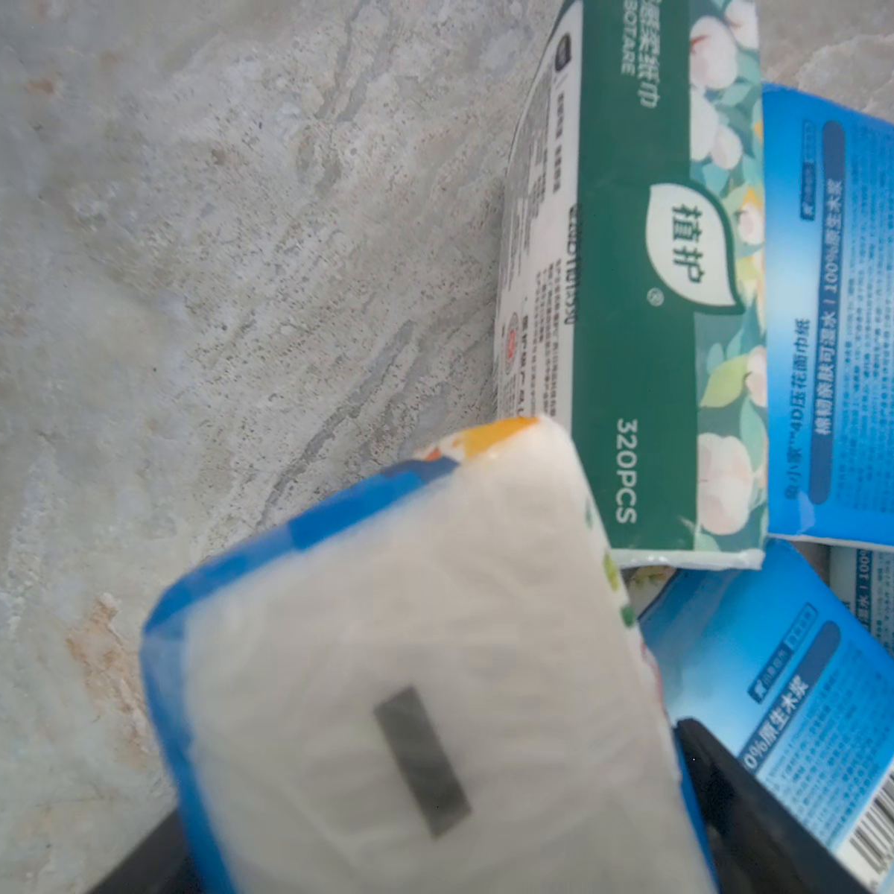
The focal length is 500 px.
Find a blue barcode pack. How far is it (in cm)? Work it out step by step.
Location: (867, 188)
Endpoints: (861, 543), (870, 117)
Apparent size = √((870 - 861)² + (543 - 117)²) = 426 px
Real size ≈ 12.6 cm
Depth = focal length × real size / apparent size = 500 × 12.6 / 426 = 14.8 cm
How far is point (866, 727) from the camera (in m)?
0.145
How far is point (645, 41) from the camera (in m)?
0.123
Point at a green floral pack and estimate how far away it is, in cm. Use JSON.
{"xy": [634, 209], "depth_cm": 11.9}
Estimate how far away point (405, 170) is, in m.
0.203
